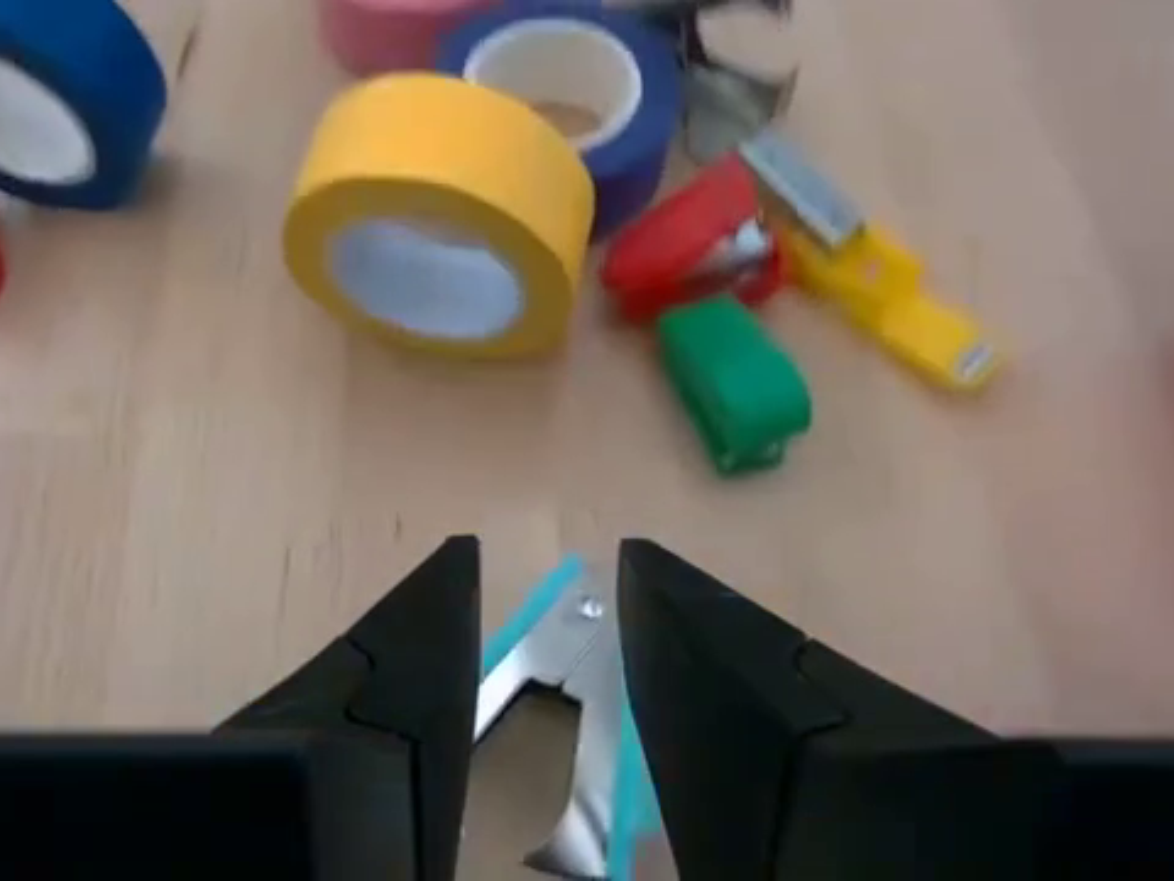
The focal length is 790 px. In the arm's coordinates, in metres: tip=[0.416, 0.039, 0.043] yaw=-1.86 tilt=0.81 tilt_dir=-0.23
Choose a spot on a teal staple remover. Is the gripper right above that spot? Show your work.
Teal staple remover: at (558, 666)
Spot straight below the gripper: (547, 649)
Error right in the picture ~ 0.002 m
Error up in the picture ~ -0.004 m
Picture right, in the arm's axes = (cos(yaw), sin(yaw)) = (cos(-1.86), sin(-1.86)) = (-0.285, -0.958)
Picture up, in the arm's axes = (-sin(yaw), cos(yaw)) = (0.958, -0.285)
Move = error right * picture right + error up * picture up = 0.002 * (-0.285, -0.958) + (-0.004) * (0.958, -0.285) = (-0.004, -0.001) m
Goal = tip + move = (0.416, 0.039) + (-0.004, -0.001) = (0.412, 0.038) m
Distance to move = sqrt((-0.004)**2 + (-0.001)**2) = 0.004 m
Lined up (within 0.02 m)? 0.004 < 0.02, so yes
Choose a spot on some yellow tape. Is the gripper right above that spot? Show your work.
Yellow tape: at (439, 216)
Spot straight below the gripper: (547, 649)
Error right in the picture ~ -0.019 m
Error up in the picture ~ 0.066 m
Picture right, in the arm's axes = (cos(yaw), sin(yaw)) = (cos(-1.86), sin(-1.86)) = (-0.285, -0.958)
Picture up, in the arm's axes = (-sin(yaw), cos(yaw)) = (0.958, -0.285)
Move = error right * picture right + error up * picture up = -0.019 * (-0.285, -0.958) + 0.066 * (0.958, -0.285) = (0.069, -0.001) m
Goal = tip + move = (0.416, 0.039) + (0.069, -0.001) = (0.485, 0.038) m
Distance to move = sqrt(0.069**2 + (-0.001)**2) = 0.069 m
Lined up (within 0.02 m)? 0.069 >= 0.02, so no
